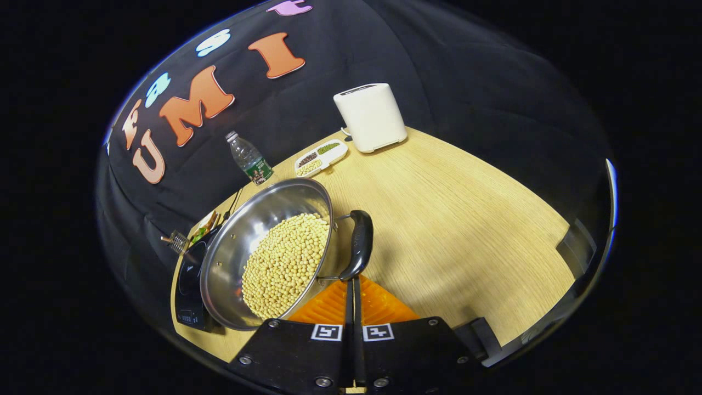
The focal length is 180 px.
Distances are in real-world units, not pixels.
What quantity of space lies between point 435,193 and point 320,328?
233 mm

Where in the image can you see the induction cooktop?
[190,274]

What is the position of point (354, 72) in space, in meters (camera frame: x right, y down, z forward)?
(0.007, -0.633, 0.568)

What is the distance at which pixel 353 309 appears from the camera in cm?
8.9

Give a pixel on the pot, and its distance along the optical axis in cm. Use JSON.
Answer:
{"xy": [275, 250], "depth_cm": 26.3}

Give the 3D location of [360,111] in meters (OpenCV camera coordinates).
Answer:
(0.016, -0.212, 0.319)

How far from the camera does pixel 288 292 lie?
193mm

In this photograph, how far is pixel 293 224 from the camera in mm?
287

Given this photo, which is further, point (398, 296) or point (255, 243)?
point (255, 243)

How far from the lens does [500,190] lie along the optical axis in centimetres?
18.1

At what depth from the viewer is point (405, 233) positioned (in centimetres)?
20.8

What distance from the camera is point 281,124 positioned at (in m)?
0.64

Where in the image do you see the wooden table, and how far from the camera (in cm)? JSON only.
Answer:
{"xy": [455, 219], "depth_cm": 18.9}

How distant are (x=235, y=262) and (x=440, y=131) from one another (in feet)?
3.16

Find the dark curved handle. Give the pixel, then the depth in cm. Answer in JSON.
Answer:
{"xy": [358, 247], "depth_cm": 12.7}

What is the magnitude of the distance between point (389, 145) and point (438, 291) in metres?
0.37

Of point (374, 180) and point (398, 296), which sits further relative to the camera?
point (374, 180)

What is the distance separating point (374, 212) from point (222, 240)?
29.0cm

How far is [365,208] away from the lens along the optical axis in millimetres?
274

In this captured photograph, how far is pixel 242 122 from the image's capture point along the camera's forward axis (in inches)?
22.40
